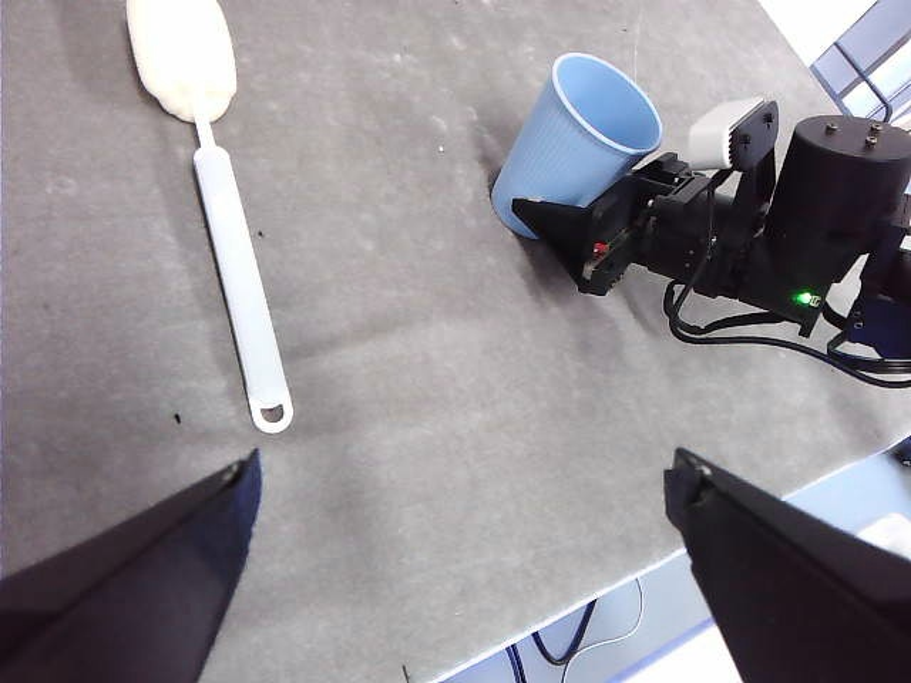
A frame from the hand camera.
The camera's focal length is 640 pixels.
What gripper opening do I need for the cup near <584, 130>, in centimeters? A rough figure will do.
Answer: I'd say 7 cm.
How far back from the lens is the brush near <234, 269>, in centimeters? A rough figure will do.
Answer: About 33 cm from the camera.
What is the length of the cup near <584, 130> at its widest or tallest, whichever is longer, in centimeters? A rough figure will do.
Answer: Looks like 12 cm.
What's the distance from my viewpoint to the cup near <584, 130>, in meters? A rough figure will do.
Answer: Close to 0.36 m.
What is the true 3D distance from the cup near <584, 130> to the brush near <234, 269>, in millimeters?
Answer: Estimated: 203 mm.
